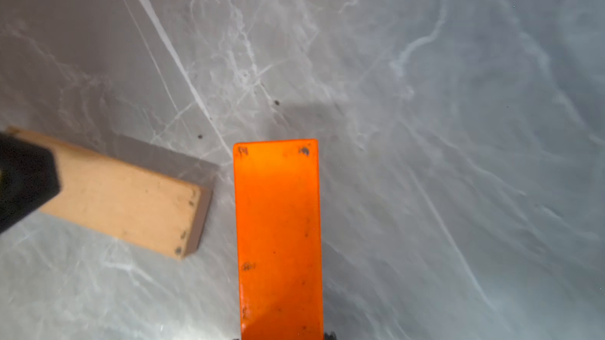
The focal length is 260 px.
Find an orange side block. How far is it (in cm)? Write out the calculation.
Pixel: (276, 168)
Edges: (239, 278), (321, 275)
Apparent span = √((321 - 239)² + (278 - 275)²) = 82 px
Actual span ≈ 2.8 cm
Distance from the camera = focal length · actual span / apparent span = 260 · 2.8 / 82 = 8.9 cm
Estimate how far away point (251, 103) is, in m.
0.118
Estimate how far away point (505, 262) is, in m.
0.112
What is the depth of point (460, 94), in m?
0.113
